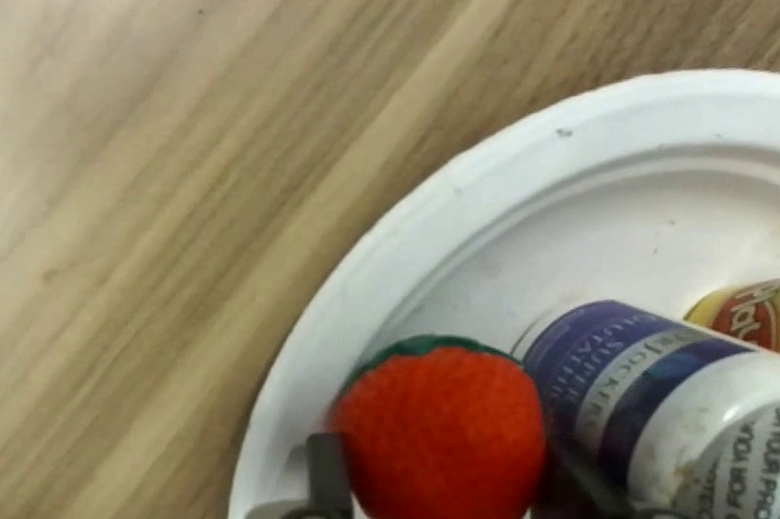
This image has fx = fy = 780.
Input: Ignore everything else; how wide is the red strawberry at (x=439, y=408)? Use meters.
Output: about 0.044 meters
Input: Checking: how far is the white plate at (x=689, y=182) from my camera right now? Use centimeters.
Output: about 19.0 centimeters
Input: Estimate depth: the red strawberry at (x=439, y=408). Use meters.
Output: about 0.152 meters
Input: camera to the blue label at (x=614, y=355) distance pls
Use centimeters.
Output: about 16.6 centimeters
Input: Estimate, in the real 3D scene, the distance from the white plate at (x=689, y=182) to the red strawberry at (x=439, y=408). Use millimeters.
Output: about 94 millimeters
